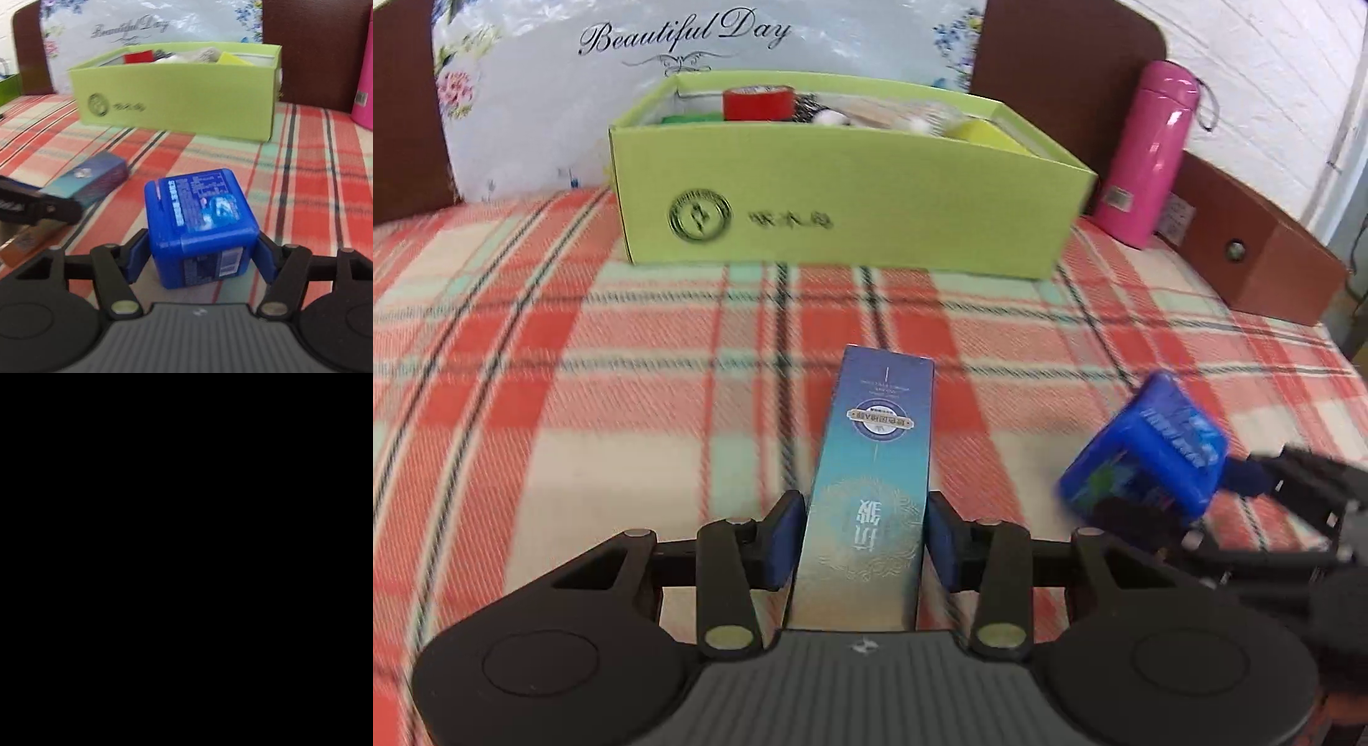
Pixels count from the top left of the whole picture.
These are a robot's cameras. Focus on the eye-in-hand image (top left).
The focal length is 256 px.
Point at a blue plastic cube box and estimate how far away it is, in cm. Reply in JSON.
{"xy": [198, 224], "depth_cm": 11.5}
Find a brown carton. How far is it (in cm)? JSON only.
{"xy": [24, 244], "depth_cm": 15.4}
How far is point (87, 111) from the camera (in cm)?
33.9
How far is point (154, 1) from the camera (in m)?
0.36
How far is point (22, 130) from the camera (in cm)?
36.7
